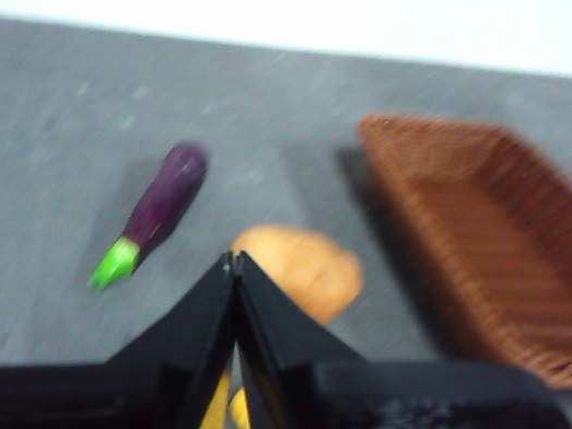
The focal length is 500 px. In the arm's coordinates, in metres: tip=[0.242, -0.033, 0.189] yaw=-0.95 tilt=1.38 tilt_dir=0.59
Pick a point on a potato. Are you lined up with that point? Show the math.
Potato: pixel (304, 270)
Going straight down, the gripper lands: below the picture
Error right in the picture ~ 0.068 m
Error up in the picture ~ 0.140 m
Picture right, in the arm's axes = (cos(yaw), sin(yaw)) = (cos(-0.95), sin(-0.95)) = (0.582, -0.813)
Picture up, in the arm's axes = (-sin(yaw), cos(yaw)) = (0.813, 0.582)
Move = error right * picture right + error up * picture up = 0.068 * (0.582, -0.813) + 0.140 * (0.813, 0.582) = (0.153, 0.026) m
Goal = tip + move = (0.242, -0.033) + (0.153, 0.026) = (0.395, -0.007) m
Length of the move = sqrt(0.153**2 + 0.026**2) = 0.155 m
Lined up (within 0.02 m)? 0.155 >= 0.02, so no
